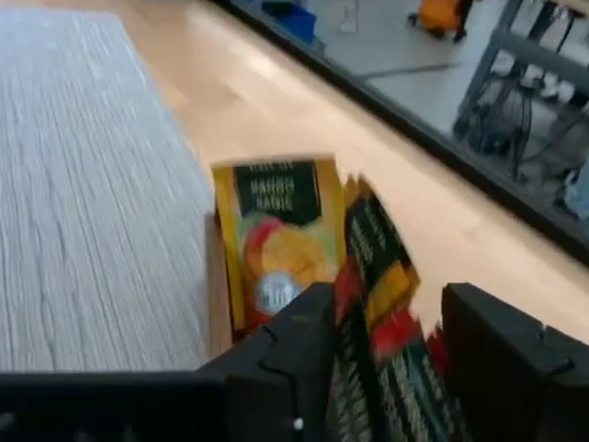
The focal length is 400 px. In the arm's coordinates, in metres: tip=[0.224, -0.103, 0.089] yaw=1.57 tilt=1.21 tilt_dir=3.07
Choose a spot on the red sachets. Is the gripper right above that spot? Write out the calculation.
Red sachets: at (384, 332)
Where the gripper would land: (368, 340)
Gap right in the picture ≈ 0.006 m
Gap up in the picture ≈ 0.004 m
Picture right, in the arm's axes = (cos(yaw), sin(yaw)) = (cos(1.57), sin(1.57)) = (0.001, 1.000)
Picture up, in the arm's axes = (-sin(yaw), cos(yaw)) = (-1.000, 0.001)
Move = gap right · picture right + gap up · picture up = 0.006 · (0.001, 1.000) + 0.004 · (-1.000, 0.001) = (-0.004, 0.006) m
New position = tip + move = (0.224, -0.103) + (-0.004, 0.006) = (0.220, -0.097) m
Length of the move = √((-0.004)² + 0.006²) = 0.007 m
Lined up (within 0.02 m)? 0.007 < 0.02, so yes
